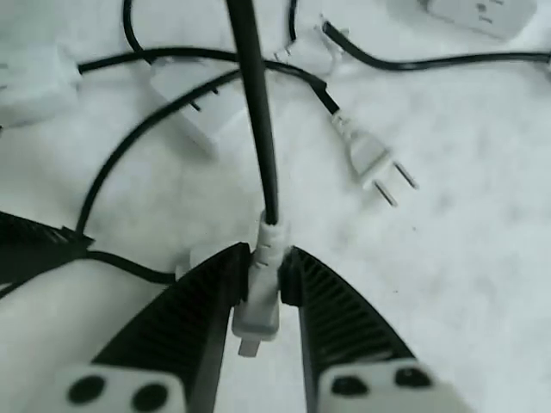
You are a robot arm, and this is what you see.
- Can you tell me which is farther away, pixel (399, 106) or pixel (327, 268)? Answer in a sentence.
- Pixel (399, 106) is farther.
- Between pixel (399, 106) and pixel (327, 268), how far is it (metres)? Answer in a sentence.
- The distance is about 0.115 m.
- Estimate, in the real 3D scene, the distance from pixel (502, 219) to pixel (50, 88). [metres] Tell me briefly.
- Close to 0.236 m.
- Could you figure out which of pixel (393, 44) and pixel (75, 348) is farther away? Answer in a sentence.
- That would be pixel (393, 44).
